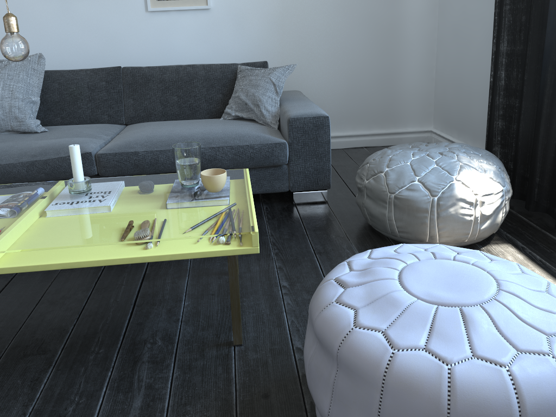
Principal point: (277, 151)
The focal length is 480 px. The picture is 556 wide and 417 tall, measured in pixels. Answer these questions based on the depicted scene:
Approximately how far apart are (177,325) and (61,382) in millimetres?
366

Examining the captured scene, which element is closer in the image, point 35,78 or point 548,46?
point 548,46

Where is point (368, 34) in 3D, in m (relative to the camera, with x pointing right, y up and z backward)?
(0.67, 0.86, -3.52)

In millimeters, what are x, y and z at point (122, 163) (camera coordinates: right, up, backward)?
(-766, -60, -2362)

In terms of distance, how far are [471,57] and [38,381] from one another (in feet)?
9.48

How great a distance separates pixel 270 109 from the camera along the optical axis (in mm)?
2796

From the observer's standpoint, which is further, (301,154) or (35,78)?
(35,78)

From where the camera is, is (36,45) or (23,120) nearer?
(23,120)

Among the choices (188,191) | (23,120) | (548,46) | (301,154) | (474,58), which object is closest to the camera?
(548,46)

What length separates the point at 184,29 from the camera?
338 cm

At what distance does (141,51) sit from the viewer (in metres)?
3.39

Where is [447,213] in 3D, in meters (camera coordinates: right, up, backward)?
(0.67, -0.25, -1.89)

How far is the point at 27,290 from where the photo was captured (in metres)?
1.80

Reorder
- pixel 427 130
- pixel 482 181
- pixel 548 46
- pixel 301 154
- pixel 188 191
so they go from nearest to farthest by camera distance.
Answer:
pixel 482 181, pixel 548 46, pixel 301 154, pixel 427 130, pixel 188 191

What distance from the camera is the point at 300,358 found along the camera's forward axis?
4.54 feet

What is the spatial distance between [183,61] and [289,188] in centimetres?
143

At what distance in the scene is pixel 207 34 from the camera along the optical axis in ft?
11.2

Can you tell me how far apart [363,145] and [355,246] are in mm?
1742

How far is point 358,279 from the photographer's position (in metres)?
1.09

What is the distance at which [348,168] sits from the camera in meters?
3.19

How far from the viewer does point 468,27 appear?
3.11 meters

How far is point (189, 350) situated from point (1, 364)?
55 cm

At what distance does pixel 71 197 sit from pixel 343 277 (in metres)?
9.98
